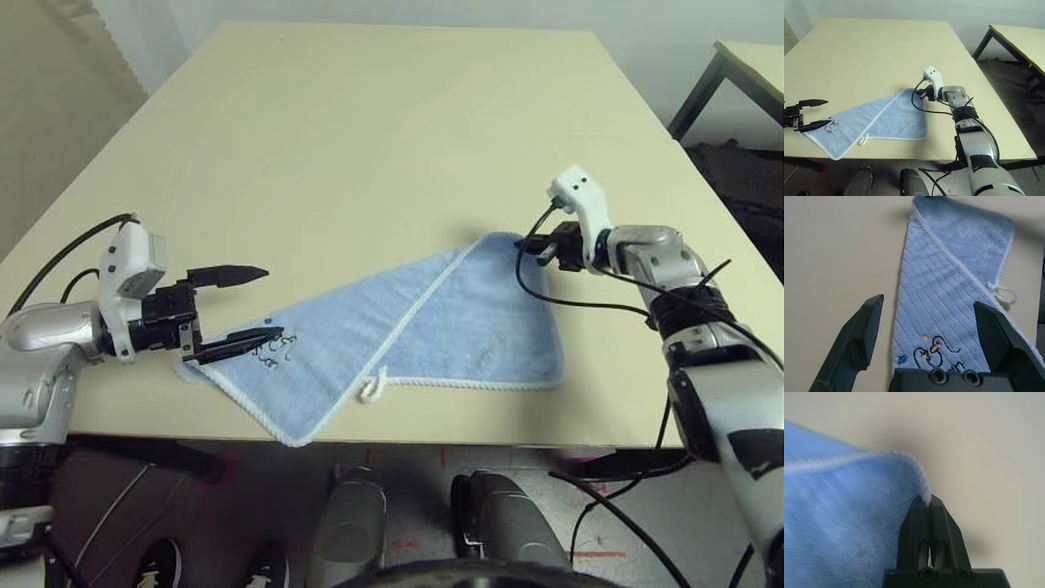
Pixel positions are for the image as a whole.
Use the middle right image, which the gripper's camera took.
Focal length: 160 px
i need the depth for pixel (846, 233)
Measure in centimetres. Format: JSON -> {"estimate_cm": 33.5}
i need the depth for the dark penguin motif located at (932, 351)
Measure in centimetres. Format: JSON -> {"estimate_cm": 23.3}
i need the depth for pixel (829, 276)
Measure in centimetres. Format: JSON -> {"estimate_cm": 29.8}
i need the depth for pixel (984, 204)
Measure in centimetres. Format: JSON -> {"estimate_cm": 37.8}
